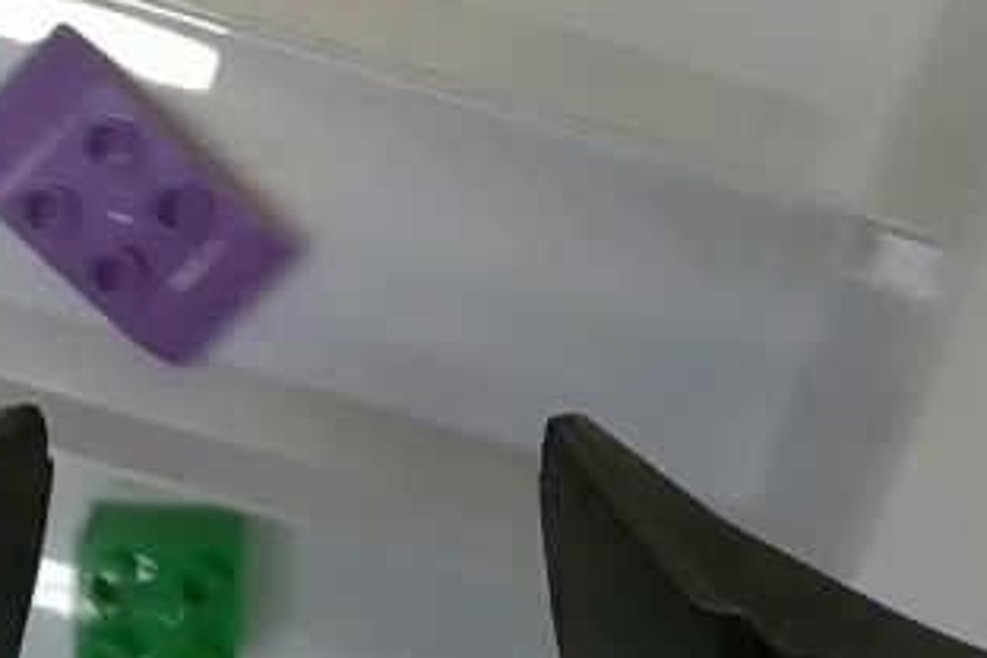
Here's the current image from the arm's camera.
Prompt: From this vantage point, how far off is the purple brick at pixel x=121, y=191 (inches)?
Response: 8.5

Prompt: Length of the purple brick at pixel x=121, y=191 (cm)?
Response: 5.9

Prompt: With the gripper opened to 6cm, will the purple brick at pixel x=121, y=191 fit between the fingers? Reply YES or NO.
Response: YES.

